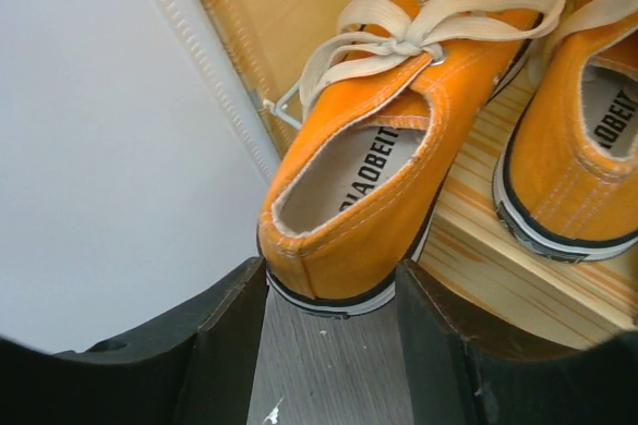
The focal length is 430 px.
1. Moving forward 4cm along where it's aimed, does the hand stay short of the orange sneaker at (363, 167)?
Yes.
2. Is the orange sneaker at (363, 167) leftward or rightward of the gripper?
right
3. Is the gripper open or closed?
The gripper's jaws are apart, with the heel of a shoe between them.
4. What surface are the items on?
They are on a light wooden shelf or board with visible grain.
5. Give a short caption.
Gripper at an orange sneaker's heel
